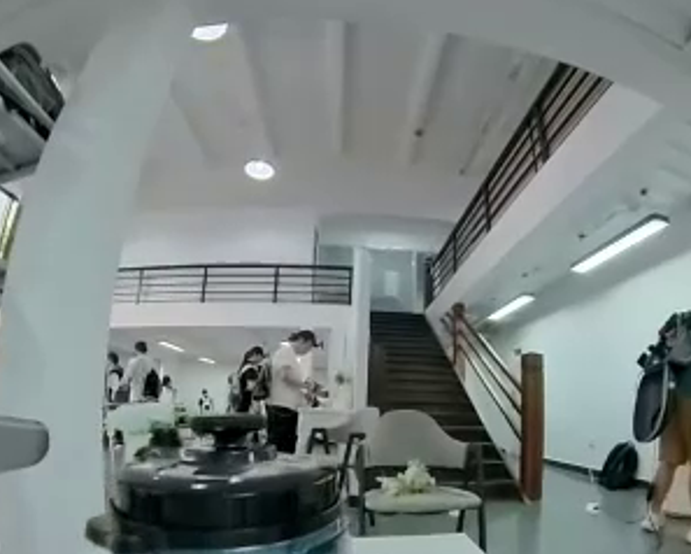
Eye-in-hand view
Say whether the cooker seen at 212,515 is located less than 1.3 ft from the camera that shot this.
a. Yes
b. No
a. Yes
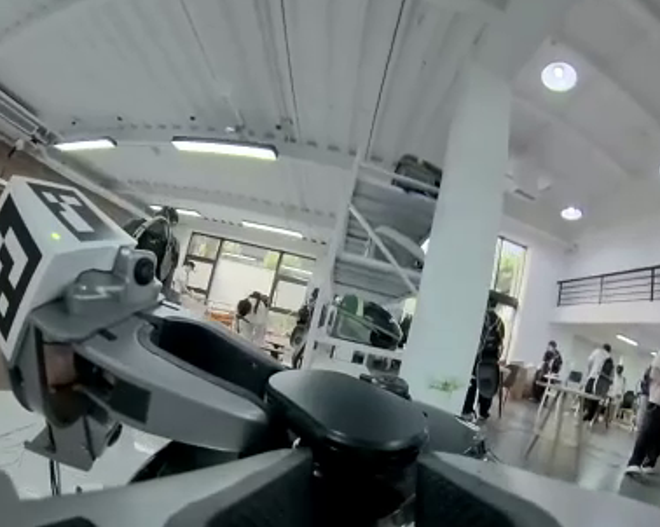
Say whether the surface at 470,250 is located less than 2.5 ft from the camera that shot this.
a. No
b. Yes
a. No
